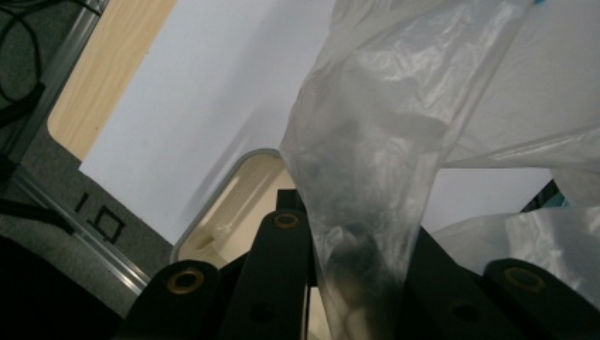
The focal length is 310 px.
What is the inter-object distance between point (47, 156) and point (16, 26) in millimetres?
478

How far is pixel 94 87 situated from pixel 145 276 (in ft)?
3.192

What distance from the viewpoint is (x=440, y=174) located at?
1.230ft

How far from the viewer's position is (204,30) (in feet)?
1.292

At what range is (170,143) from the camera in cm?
42.1

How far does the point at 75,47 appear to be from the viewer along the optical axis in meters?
1.096

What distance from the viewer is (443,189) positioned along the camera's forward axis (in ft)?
1.231

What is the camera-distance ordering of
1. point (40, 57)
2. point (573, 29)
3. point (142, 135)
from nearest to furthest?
point (573, 29), point (142, 135), point (40, 57)

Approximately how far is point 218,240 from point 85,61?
32.5 cm

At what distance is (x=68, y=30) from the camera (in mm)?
1090

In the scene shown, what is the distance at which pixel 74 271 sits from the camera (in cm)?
122.8

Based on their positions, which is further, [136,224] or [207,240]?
[136,224]

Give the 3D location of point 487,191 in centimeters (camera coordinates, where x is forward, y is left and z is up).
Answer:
(36.8, -22.6, -2.6)

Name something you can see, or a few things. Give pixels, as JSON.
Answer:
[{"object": "film", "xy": [368, 162]}]

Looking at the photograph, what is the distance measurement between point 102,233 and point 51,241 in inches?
8.75

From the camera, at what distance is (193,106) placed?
0.410m

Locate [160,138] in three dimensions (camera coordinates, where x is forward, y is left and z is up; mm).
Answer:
(422, 192, 44)

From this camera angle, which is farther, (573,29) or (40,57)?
(40,57)
